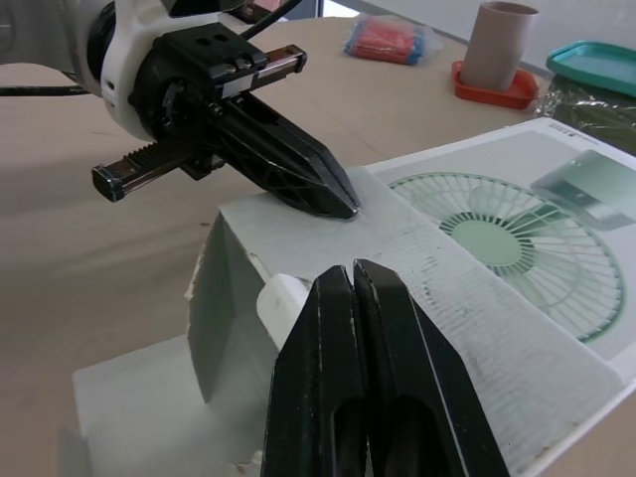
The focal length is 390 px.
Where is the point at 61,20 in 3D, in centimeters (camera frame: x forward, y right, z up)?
(17.3, -11.5, 10.1)

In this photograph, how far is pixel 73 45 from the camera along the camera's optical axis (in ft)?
0.59

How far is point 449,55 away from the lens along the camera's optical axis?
1.961 ft

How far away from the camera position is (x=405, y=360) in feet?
0.20

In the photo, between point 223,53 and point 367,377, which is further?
point 223,53

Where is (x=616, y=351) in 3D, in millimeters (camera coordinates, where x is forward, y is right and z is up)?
(136, 106, -38)

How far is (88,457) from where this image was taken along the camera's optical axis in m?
0.17

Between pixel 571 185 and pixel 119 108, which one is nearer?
pixel 119 108

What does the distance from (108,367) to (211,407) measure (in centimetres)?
6.1

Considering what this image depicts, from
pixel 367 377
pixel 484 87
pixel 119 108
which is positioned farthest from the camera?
pixel 484 87

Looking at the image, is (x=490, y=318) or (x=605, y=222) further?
(x=605, y=222)

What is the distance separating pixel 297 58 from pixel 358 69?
0.37m

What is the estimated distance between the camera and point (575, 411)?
0.12 meters

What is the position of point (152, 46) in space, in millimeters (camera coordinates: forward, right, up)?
(156, -67, 80)

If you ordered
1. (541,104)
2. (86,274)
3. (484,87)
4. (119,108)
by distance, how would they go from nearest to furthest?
(119,108)
(86,274)
(541,104)
(484,87)

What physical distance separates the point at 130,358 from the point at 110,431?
1.50 inches

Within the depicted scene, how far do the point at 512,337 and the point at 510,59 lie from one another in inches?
17.99

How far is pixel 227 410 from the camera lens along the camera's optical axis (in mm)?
192

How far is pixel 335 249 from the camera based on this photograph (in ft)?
0.54

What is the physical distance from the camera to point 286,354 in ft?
0.22

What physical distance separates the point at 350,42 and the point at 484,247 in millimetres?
503

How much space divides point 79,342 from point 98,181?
113 mm

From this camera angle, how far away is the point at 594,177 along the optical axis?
0.21 metres
